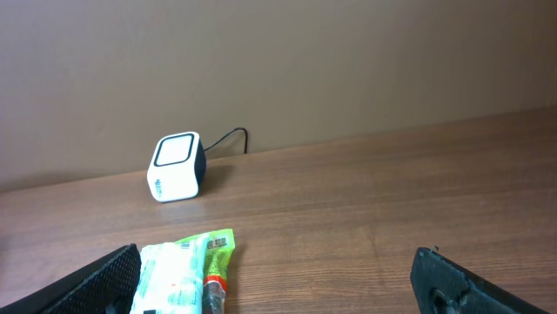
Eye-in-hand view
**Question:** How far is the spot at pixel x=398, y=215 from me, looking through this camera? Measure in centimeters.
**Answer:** 36.9 cm

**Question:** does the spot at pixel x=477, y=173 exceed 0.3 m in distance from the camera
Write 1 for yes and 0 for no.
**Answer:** 1

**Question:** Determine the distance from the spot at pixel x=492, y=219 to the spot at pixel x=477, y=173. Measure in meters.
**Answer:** 0.106 m

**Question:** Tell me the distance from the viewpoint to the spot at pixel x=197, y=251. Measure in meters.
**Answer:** 0.316 m

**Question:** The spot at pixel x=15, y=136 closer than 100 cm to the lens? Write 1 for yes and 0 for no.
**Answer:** 1

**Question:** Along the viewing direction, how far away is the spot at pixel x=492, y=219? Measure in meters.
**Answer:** 0.332 m

